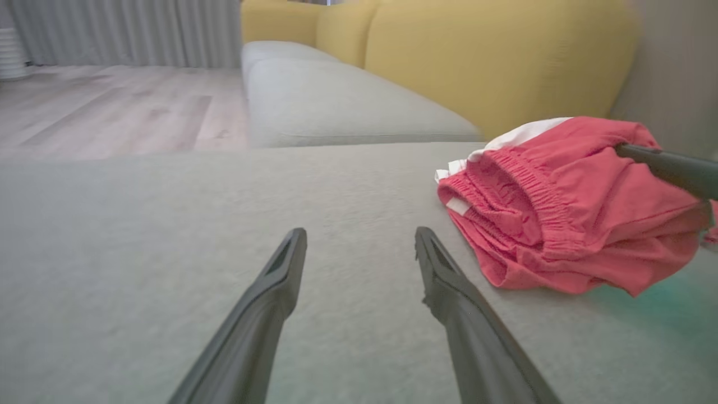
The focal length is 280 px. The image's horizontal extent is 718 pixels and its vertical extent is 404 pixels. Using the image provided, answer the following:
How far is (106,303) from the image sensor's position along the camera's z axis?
14.9 centimetres

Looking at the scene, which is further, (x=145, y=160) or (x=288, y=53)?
(x=288, y=53)

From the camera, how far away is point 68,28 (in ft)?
7.649

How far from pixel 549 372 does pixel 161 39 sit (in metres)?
3.761

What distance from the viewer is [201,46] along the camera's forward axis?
9.202 ft

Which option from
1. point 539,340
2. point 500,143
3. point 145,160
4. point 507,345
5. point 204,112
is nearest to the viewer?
point 507,345

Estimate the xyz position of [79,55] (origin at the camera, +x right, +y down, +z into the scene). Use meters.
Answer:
(-2.708, -1.557, 2.465)

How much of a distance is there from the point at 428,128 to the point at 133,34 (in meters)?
3.436

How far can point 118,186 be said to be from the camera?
0.805 feet

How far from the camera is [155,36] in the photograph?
2619mm

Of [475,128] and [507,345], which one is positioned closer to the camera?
[507,345]

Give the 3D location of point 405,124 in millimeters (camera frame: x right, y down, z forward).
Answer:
(106, -208, 622)

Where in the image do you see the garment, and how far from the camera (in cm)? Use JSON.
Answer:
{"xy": [561, 207], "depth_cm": 18.7}

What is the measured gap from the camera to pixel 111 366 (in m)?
0.124

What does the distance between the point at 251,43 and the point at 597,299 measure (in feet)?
8.760

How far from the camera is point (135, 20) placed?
2.493 m

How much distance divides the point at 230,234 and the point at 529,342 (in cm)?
21.0

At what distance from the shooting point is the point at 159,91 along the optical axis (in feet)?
6.354
